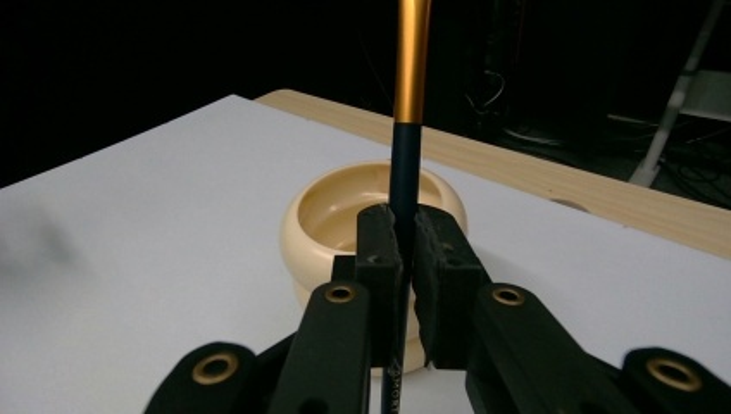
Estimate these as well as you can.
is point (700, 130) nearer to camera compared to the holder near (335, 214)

No.

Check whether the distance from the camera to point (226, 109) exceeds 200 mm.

Yes.

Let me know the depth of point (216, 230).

Approximately 360 mm.

